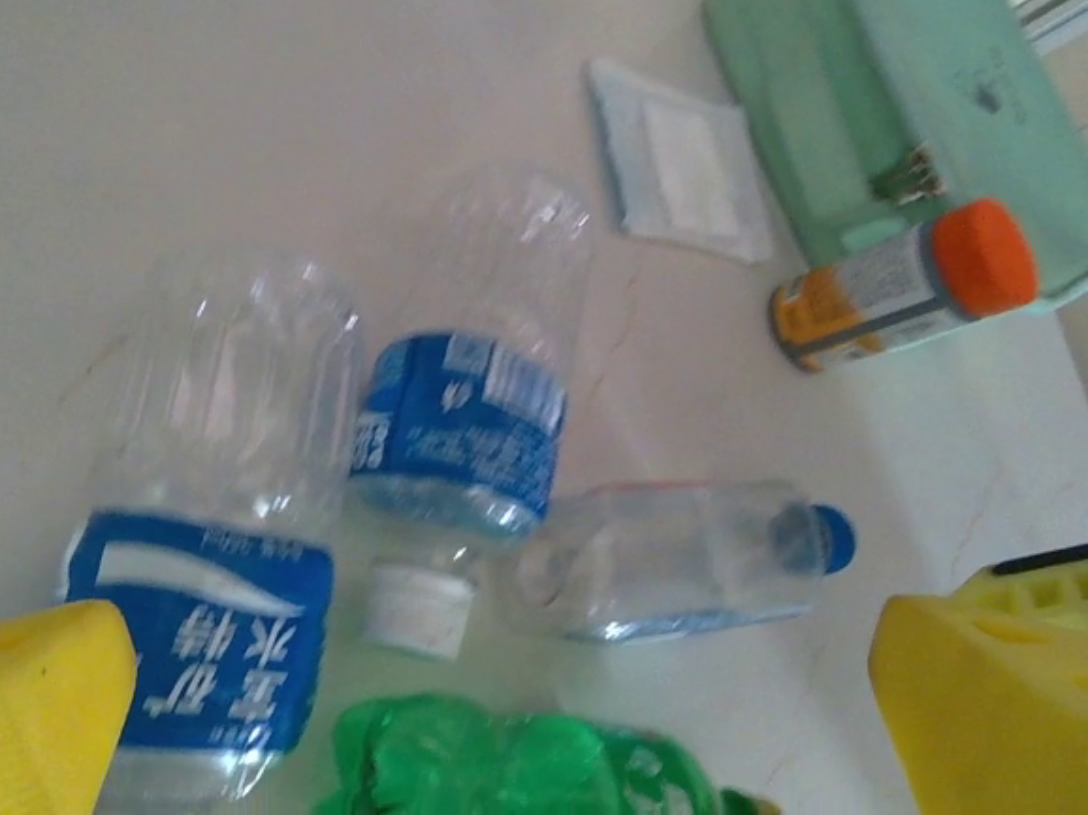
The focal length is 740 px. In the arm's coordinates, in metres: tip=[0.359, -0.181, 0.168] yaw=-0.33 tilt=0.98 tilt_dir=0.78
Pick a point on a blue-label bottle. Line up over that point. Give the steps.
Blue-label bottle: at (224, 554)
Going straight down, the gripper lands at: (280, 651)
Error right in the picture ≈ -0.015 m
Error up in the picture ≈ 0.020 m
Picture right, in the arm's axes = (cos(yaw), sin(yaw)) = (cos(-0.33), sin(-0.33)) = (0.946, -0.324)
Picture up, in the arm's axes = (-sin(yaw), cos(yaw)) = (0.324, 0.946)
Move = error right × picture right + error up × picture up = -0.015 × (0.946, -0.324) + 0.020 × (0.324, 0.946) = (-0.008, 0.024) m
New position = tip + move = (0.359, -0.181) + (-0.008, 0.024) = (0.351, -0.157) m
Distance to move = √((-0.008)² + 0.024²) = 0.025 m
Lined up before moving (within 0.02 m)? 0.025 ≥ 0.02, so no
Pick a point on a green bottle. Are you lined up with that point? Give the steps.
Green bottle: at (505, 761)
Going straight down, the gripper lands at: (280, 651)
Error right in the picture ≈ 0.066 m
Error up in the picture ≈ -0.027 m
Picture right, in the arm's axes = (cos(yaw), sin(yaw)) = (cos(-0.33), sin(-0.33)) = (0.946, -0.324)
Picture up, in the arm's axes = (-sin(yaw), cos(yaw)) = (0.324, 0.946)
Move = error right × picture right + error up × picture up = 0.066 × (0.946, -0.324) + (-0.027) × (0.324, 0.946) = (0.054, -0.047) m
New position = tip + move = (0.359, -0.181) + (0.054, -0.047) = (0.413, -0.228) m
Distance to move = √(0.054² + (-0.047)²) = 0.072 m
Lined up (within 0.02 m)? 0.072 ≥ 0.02, so no
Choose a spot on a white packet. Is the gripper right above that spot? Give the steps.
White packet: at (684, 166)
Going straight down, the gripper lands at: (280, 651)
Error right in the picture ≈ 0.205 m
Error up in the picture ≈ 0.240 m
Picture right, in the arm's axes = (cos(yaw), sin(yaw)) = (cos(-0.33), sin(-0.33)) = (0.946, -0.324)
Picture up, in the arm's axes = (-sin(yaw), cos(yaw)) = (0.324, 0.946)
Move = error right × picture right + error up × picture up = 0.205 × (0.946, -0.324) + 0.240 × (0.324, 0.946) = (0.272, 0.161) m
New position = tip + move = (0.359, -0.181) + (0.272, 0.161) = (0.631, -0.020) m
Distance to move = √(0.272² + 0.161²) = 0.316 m
Lined up (within 0.02 m)? 0.316 ≥ 0.02, so no
